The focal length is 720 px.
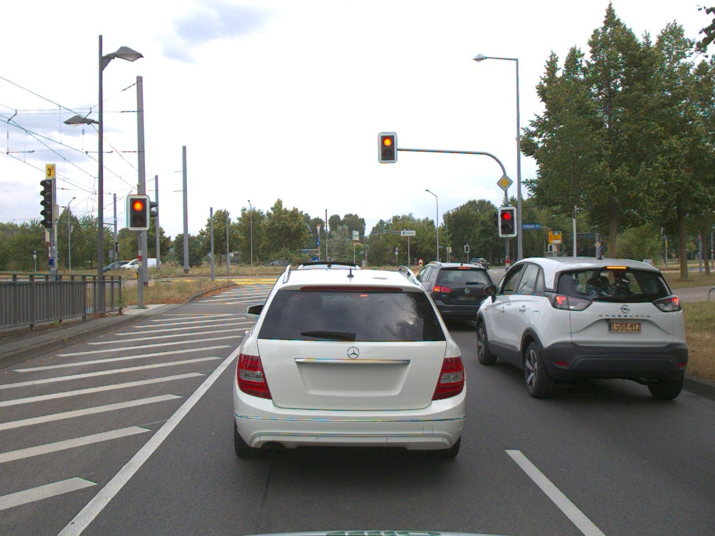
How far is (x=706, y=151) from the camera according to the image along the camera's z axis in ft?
119

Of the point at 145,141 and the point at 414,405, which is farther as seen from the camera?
the point at 145,141

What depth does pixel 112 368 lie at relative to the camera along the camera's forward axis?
996 centimetres

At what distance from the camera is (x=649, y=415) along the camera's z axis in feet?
24.5

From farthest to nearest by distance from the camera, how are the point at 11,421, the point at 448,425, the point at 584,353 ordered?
the point at 584,353 → the point at 11,421 → the point at 448,425

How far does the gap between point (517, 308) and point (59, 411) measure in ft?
17.9

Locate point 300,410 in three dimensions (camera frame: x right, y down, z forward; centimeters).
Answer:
(-38, 90, 477)

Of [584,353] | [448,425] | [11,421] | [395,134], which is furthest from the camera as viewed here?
[395,134]

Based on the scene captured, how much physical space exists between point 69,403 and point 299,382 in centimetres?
398

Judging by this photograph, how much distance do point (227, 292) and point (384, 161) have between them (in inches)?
358

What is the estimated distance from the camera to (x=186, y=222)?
50.4 meters

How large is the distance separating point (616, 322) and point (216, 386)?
15.2 ft

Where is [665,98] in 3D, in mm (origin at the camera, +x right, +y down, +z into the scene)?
(14050, -7360, 33103)

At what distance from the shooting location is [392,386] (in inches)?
189

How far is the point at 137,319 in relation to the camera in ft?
56.4

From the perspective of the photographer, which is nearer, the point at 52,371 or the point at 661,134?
the point at 52,371

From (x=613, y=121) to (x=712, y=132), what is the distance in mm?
9026

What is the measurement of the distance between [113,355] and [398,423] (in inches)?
309

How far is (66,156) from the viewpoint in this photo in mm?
20968

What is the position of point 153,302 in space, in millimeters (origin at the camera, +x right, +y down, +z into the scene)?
(-6591, 1053, 23210)

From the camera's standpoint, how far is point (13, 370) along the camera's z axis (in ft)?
32.3

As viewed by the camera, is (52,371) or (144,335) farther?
(144,335)

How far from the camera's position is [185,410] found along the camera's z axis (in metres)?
7.29
